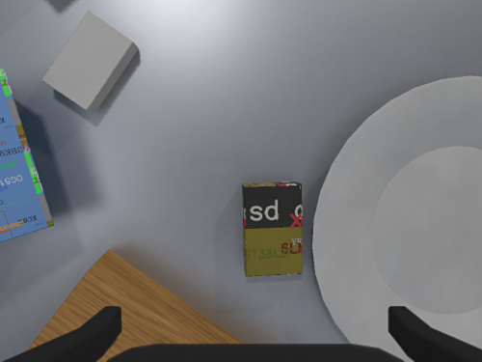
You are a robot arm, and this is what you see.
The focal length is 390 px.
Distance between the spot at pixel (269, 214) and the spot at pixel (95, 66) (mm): 137
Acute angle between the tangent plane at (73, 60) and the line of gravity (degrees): 90
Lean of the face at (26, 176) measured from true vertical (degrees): 60
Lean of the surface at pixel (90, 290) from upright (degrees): 90
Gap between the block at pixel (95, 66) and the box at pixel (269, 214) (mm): 103
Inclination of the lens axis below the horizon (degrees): 83
